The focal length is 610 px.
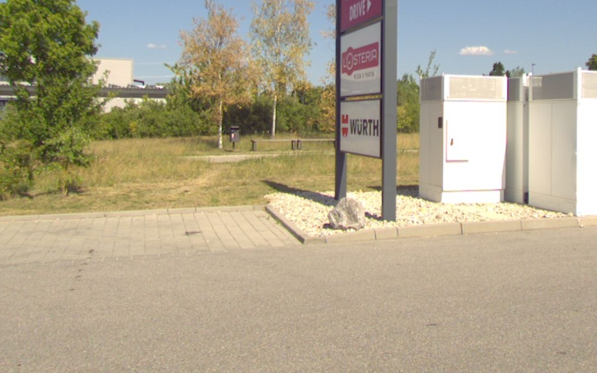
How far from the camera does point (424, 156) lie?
1148cm

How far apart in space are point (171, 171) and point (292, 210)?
21.3 ft

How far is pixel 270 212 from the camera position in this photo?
10500 mm

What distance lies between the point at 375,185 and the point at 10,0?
9.87 metres

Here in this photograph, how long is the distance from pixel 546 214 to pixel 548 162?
98 cm

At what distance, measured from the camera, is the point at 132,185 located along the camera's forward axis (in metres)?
14.3

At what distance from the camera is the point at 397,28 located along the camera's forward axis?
8.77m

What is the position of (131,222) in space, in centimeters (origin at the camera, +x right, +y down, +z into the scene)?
(-265, 53, 1003)

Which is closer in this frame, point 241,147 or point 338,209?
point 338,209

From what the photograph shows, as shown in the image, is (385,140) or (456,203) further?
(456,203)

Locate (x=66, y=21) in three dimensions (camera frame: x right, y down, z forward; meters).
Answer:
(-5.72, -3.97, 15.10)

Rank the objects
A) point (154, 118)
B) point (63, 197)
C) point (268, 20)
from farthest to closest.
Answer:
point (154, 118), point (268, 20), point (63, 197)

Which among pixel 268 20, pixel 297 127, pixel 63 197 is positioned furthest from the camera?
pixel 297 127

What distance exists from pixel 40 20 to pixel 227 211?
7.84 metres

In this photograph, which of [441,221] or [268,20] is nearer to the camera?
[441,221]

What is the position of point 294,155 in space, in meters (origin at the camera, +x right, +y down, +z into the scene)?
(-0.15, -1.17, 23.73)

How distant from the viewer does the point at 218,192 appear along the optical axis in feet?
43.8

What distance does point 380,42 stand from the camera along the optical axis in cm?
911

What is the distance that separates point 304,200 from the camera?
11.6 meters

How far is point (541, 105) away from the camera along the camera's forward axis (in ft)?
33.7

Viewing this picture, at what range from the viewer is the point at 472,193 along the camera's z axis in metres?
10.9

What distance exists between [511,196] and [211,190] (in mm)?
6268

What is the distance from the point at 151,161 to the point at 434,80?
960 centimetres
